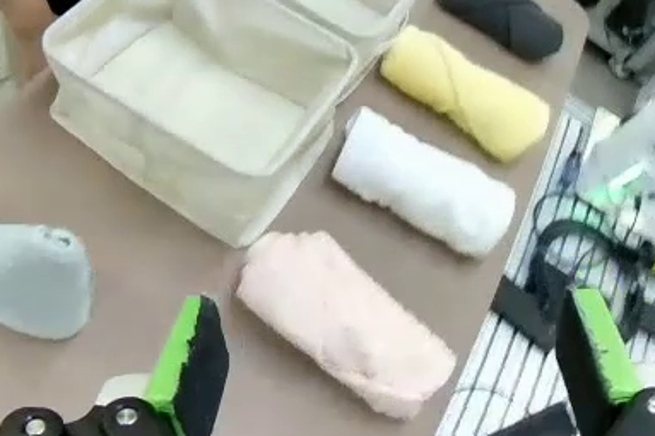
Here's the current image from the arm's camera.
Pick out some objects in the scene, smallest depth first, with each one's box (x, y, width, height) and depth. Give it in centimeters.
1. pink rolled towel: [238, 233, 219, 186], 58.8 cm
2. white rolled towel: [332, 108, 184, 148], 67.5 cm
3. yellow rolled towel: [380, 26, 171, 135], 78.6 cm

